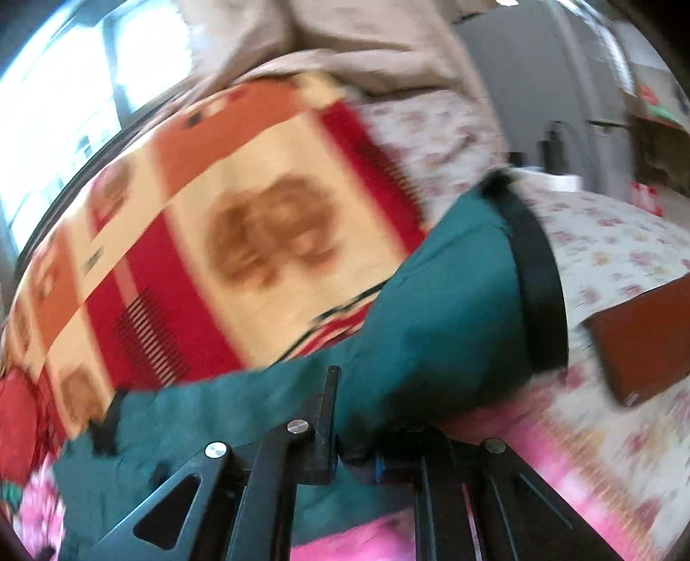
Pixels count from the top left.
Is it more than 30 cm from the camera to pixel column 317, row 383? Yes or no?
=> no
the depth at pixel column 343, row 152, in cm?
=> roughly 30.1 cm
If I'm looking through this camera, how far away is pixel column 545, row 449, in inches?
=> roughly 4.3 in
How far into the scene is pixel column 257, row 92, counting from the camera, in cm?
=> roughly 30.4 cm
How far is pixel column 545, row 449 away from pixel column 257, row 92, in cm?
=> roughly 53.2 cm
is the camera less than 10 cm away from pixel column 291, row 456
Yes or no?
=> yes
